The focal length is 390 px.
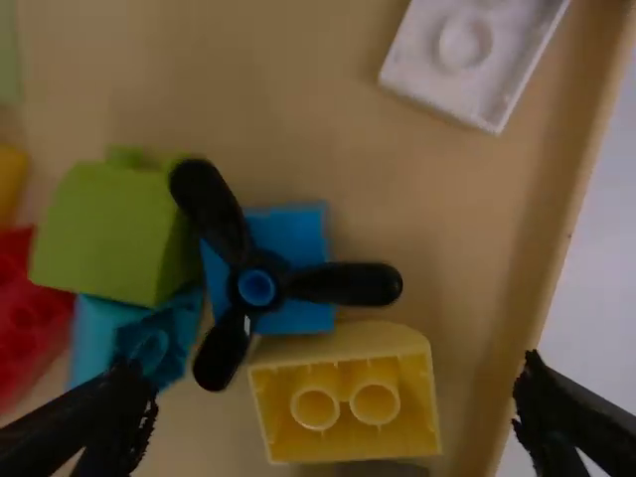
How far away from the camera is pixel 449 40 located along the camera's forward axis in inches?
3.60

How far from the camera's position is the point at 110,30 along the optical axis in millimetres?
109

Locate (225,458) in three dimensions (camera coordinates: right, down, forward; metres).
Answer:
(-0.037, 0.079, 0.140)

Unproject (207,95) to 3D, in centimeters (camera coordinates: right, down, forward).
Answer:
(-3.4, -4.2, 11.0)

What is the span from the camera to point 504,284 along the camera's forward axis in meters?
0.11

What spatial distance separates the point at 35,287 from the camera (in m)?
0.11

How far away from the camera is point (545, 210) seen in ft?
0.35

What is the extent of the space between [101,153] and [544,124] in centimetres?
12.7

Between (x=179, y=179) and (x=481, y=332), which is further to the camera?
(x=481, y=332)

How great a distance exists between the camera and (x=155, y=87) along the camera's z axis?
0.11 m

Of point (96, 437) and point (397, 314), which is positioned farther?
point (397, 314)

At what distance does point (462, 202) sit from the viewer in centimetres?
10.9

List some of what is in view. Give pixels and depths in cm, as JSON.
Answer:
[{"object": "yellow block", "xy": [346, 394], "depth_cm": 10.2}, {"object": "black propeller", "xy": [260, 286], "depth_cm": 9.4}, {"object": "white plate", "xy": [467, 55], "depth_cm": 9.2}, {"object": "lime block", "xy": [114, 227], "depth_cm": 9.2}]

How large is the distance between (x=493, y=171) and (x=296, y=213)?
0.181ft

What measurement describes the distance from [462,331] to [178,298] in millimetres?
83

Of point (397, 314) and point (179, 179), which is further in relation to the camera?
point (397, 314)

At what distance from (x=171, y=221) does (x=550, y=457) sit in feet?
0.32

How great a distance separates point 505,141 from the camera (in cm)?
10.4
